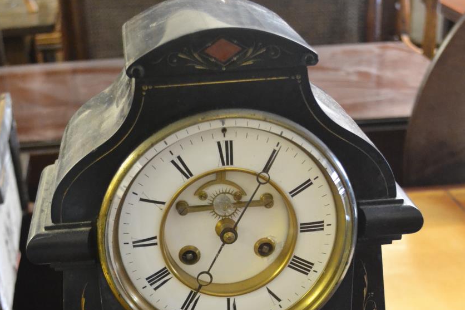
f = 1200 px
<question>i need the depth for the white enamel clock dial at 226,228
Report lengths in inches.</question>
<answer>Looks like 30.6 in.</answer>
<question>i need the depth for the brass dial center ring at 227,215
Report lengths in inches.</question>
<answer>Looks like 30.6 in.</answer>
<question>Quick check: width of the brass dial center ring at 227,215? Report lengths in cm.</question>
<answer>Just about 9.0 cm.</answer>
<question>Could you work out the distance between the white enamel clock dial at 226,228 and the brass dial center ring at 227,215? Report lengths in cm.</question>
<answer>I get 0.8 cm.</answer>
